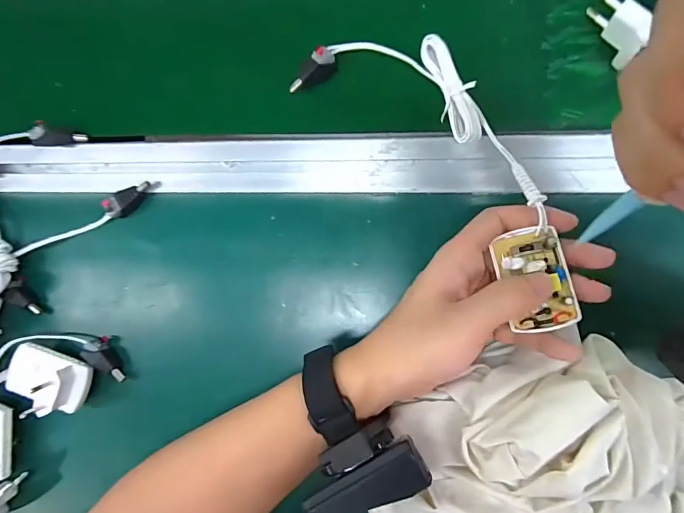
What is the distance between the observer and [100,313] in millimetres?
340

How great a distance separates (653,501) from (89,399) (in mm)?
393

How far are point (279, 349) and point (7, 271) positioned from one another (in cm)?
22.8

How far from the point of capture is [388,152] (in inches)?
12.09

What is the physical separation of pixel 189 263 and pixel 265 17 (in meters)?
0.458

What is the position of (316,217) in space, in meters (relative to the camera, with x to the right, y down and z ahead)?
(-0.019, -0.029, 0.316)

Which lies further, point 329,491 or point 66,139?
point 66,139

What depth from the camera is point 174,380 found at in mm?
338

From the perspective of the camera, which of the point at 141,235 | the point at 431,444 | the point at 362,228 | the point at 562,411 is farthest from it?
the point at 141,235

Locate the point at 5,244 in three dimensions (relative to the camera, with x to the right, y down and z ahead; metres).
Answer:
(-0.270, -0.010, 0.338)

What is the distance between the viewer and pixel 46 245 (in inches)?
13.85

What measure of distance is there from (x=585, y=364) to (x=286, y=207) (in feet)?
0.739

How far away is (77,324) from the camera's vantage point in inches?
13.51

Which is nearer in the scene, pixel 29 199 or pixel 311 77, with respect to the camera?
pixel 311 77

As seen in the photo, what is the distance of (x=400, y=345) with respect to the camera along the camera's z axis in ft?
0.771

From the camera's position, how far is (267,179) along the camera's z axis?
324mm

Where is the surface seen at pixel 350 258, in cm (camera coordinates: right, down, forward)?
(0.7, 0.2, 31.2)

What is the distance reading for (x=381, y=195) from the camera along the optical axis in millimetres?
306

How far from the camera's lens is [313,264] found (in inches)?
12.49

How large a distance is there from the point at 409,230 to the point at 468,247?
6.6 centimetres

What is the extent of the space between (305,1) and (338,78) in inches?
4.66

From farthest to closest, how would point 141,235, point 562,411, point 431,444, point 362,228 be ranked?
1. point 141,235
2. point 362,228
3. point 431,444
4. point 562,411

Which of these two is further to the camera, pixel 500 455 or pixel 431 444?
pixel 431 444
